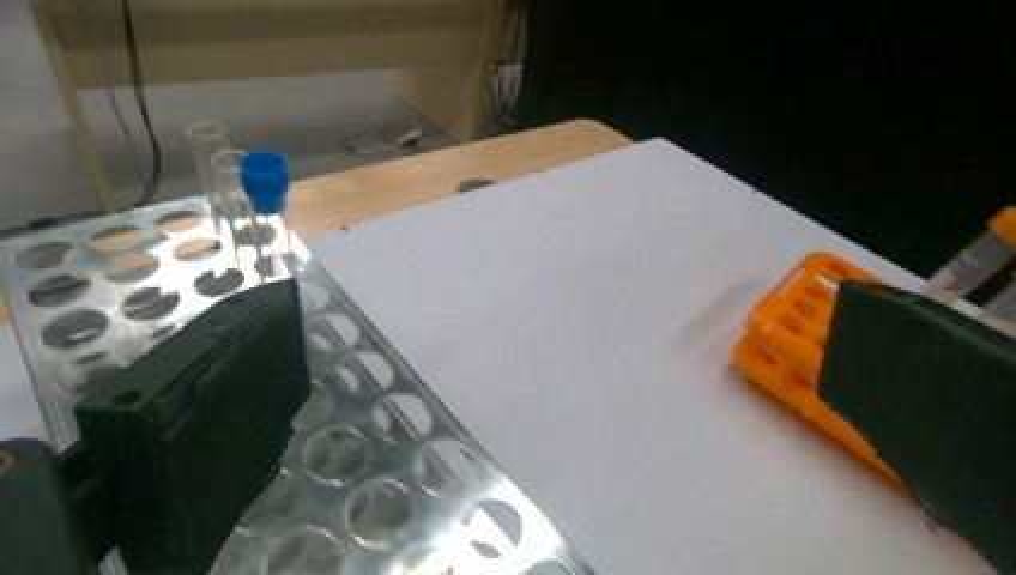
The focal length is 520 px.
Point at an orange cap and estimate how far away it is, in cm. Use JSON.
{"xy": [1002, 221], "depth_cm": 25.8}
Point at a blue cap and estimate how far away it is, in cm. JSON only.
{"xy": [262, 164], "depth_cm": 18.2}
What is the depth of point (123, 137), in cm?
138.8
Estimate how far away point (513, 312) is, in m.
0.332
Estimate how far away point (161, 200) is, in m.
1.448
